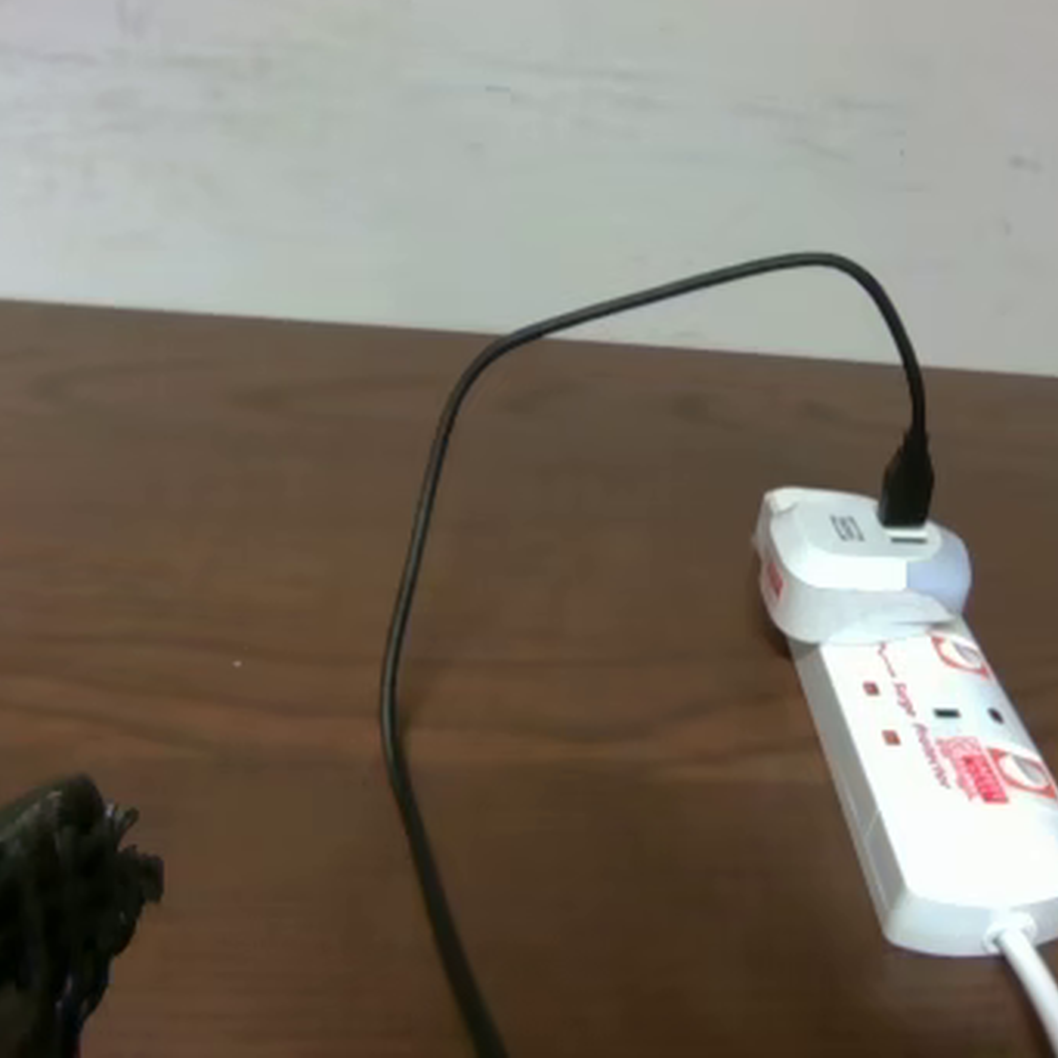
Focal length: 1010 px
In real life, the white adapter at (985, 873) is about six inches long.
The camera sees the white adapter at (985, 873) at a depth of eleven inches.
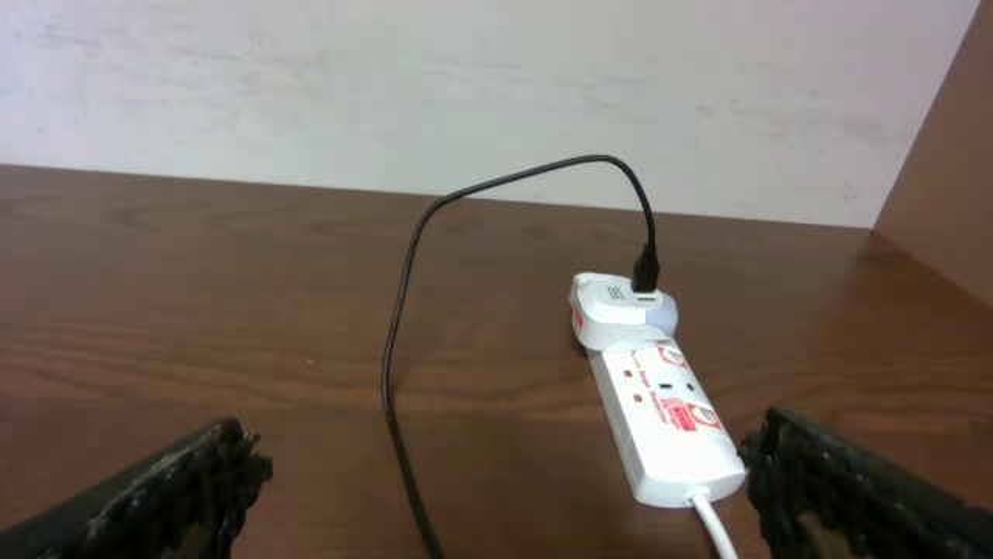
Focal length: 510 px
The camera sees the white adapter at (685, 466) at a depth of eleven inches.
